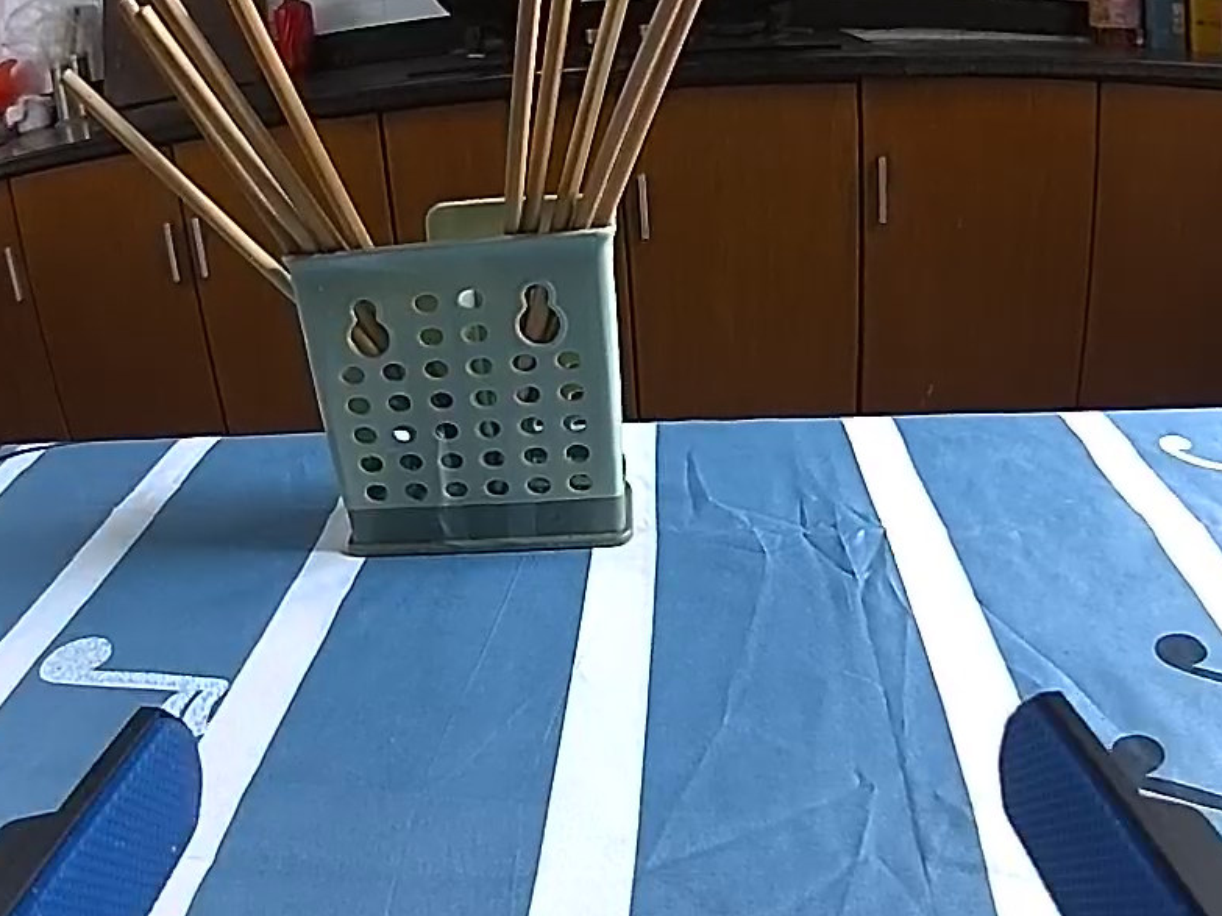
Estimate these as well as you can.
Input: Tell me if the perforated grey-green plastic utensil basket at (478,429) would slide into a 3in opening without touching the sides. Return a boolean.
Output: False
